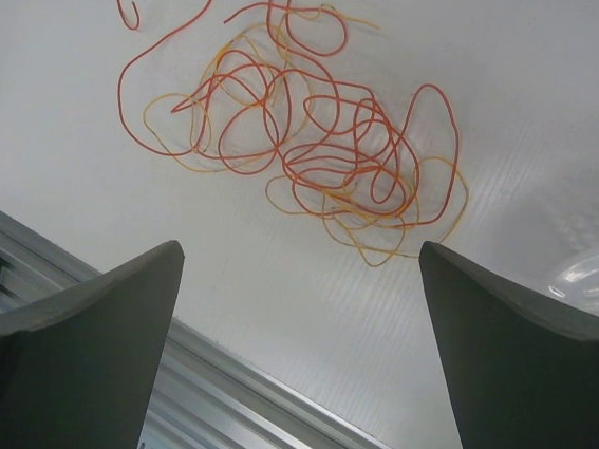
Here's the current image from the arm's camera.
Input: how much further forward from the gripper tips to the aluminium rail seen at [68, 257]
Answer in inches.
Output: 5.3 in
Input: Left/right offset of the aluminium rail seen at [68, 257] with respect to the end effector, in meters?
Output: Left: 0.241 m
